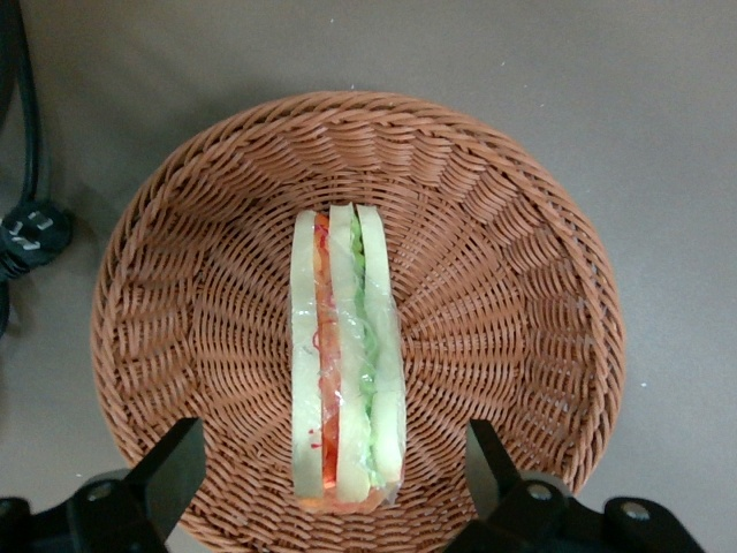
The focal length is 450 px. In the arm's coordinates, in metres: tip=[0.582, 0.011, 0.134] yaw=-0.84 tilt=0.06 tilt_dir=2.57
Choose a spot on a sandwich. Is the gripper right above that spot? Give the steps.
Sandwich: pixel (347, 350)
Going straight down, the gripper lands at: (346, 395)
Gap right in the image: about -0.001 m
Gap up in the image: about 0.014 m
Image right, in the arm's axes = (cos(yaw), sin(yaw)) = (cos(-0.84), sin(-0.84)) = (0.667, -0.745)
Image up, in the arm's axes = (-sin(yaw), cos(yaw)) = (0.745, 0.667)
Move = gap right * image right + gap up * image up = -0.001 * (0.667, -0.745) + 0.014 * (0.745, 0.667) = (0.010, 0.010) m
New position = tip + move = (0.582, 0.011) + (0.010, 0.010) = (0.592, 0.021) m
Distance to move = sqrt(0.010^2 + 0.010^2) = 0.014 m
Lined up (within 0.02 m)? 0.014 < 0.02, so yes
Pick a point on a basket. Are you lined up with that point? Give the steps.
Basket: pixel (209, 322)
Going straight down, the gripper lands at: (346, 395)
Gap right in the image: about -0.100 m
Gap up in the image: about 0.004 m
Image right, in the arm's axes = (cos(yaw), sin(yaw)) = (cos(-0.84), sin(-0.84)) = (0.667, -0.745)
Image up, in the arm's axes = (-sin(yaw), cos(yaw)) = (0.745, 0.667)
Move = gap right * image right + gap up * image up = -0.100 * (0.667, -0.745) + 0.004 * (0.745, 0.667) = (-0.064, 0.077) m
New position = tip + move = (0.582, 0.011) + (-0.064, 0.077) = (0.518, 0.088) m
Distance to move = sqrt((-0.064)^2 + 0.077^2) = 0.100 m
Lined up (within 0.02 m)? 0.100 >= 0.02, so no
